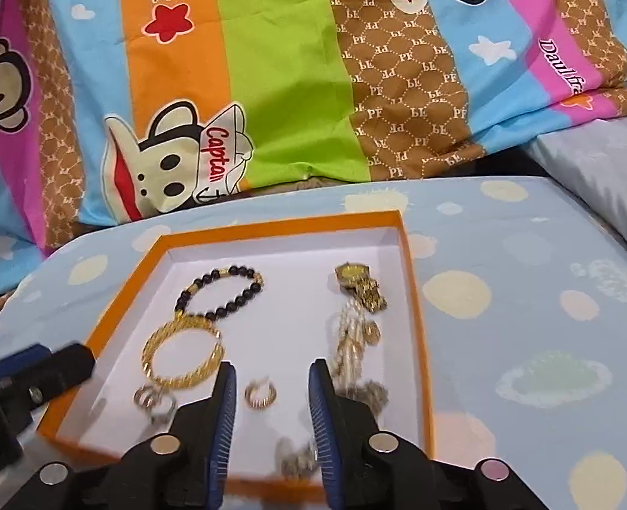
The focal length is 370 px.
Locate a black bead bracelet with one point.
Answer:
[222,288]

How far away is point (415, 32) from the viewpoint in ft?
1.371

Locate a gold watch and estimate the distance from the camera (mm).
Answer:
(359, 284), 246 mm

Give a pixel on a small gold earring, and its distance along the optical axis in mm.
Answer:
(259, 394), 199 mm

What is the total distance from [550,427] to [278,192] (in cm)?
36.6

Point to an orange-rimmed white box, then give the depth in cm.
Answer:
[400,319], 22.8 cm

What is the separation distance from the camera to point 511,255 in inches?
10.32

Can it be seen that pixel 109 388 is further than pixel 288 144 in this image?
No

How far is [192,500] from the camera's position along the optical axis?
59mm

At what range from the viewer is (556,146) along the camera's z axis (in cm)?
33.9

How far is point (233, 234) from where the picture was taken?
0.307m

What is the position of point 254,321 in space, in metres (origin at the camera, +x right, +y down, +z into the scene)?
(-0.040, 0.045, 0.249)

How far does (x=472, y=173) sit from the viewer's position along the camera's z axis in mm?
416

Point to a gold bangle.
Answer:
[183, 352]

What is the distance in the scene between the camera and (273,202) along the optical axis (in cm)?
39.9

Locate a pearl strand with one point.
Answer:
[349,348]

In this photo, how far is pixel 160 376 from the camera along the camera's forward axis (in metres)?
0.218

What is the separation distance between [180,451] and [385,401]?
136 mm

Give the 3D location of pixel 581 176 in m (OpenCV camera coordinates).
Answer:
(0.270, -0.082, 0.294)

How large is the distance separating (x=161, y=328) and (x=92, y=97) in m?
0.373

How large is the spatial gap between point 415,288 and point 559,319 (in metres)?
0.105

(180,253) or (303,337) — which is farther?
(180,253)

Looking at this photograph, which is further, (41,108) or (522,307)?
(41,108)
